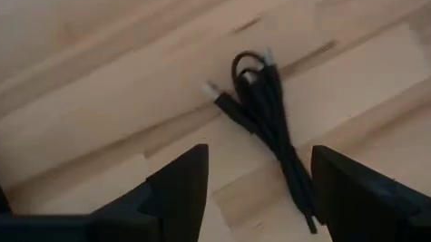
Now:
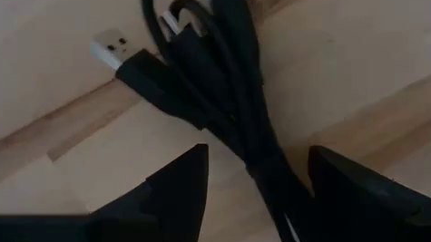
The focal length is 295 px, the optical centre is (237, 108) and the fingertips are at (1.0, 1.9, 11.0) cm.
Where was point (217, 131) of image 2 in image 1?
[261, 135]
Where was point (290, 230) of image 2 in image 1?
[303, 198]
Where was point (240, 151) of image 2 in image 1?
[275, 148]
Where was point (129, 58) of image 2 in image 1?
[221, 94]
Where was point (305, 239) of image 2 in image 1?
[314, 206]
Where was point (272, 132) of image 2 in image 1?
[288, 137]
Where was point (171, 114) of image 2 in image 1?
[239, 123]
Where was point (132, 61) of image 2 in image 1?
[222, 95]
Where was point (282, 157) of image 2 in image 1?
[295, 153]
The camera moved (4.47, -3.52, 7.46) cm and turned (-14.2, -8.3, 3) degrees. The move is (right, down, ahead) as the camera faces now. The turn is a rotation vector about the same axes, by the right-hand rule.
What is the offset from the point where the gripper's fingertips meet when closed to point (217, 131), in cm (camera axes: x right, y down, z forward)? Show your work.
Match in image 1: (261, 135)
Lens distortion: small
With the camera's turn undone = (261, 135) rotated by (14.2, 8.3, -3) degrees = (305, 59)
Parallax in x = 305 − 217 = 88 px
Pixels from centre = 305 − 237 = 68 px
Depth = (focal length × move right − pixels from centre × move ahead) ÷ parallax = (295 × 4.47 − 68 × 7.46) ÷ 88 = (1318.65 − 507.28) ÷ 88 = 811.37 ÷ 88 = 9.2 cm
Right of the camera = (x − centre x) × depth ÷ focal length = (217 − 237) × 9.2 ÷ 295 = -0.6 cm
Down from the camera = (y − centre y) × depth ÷ focal length = (131 − 108) × 9.2 ÷ 295 = 0.7 cm
Offset = (right, down, depth) − fingertips = (-0.6, 0.7, 9.2) − (1.0, 1.9, 11.0) = (-1.6, -1.2, -1.8) cm
If I closed now, would that point be between the fingertips? maybe
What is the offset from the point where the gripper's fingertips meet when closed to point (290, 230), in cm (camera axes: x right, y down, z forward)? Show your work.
Match in image 1: (303, 198)
Lens distortion: small
With the camera's turn undone = (303, 198) rotated by (14.2, 8.3, -3) degrees = (349, 120)
Parallax in y = 120 − 230 = -110 px
Pixels from centre = 120 − 108 = 12 px
Depth = (focal length × move down − pixels from centre × move ahead) ÷ parallax = (295 × (-3.52) − 12 × 7.46) ÷ (-110) = (-1038.4 − 89.52) ÷ (-110) = -1127.92 ÷ (-110) = 10.3 cm
Right of the camera = (x − centre x) × depth ÷ focal length = (290 − 237) × 10.3 ÷ 295 = 1.9 cm
Down from the camera = (y − centre y) × depth ÷ focal length = (230 − 108) × 10.3 ÷ 295 = 4.3 cm
Offset = (right, down, depth) − fingertips = (1.9, 4.3, 10.3) − (1.0, 1.9, 11.0) = (0.9, 2.4, -0.7) cm
If I closed now, would that point be between the fingertips? no
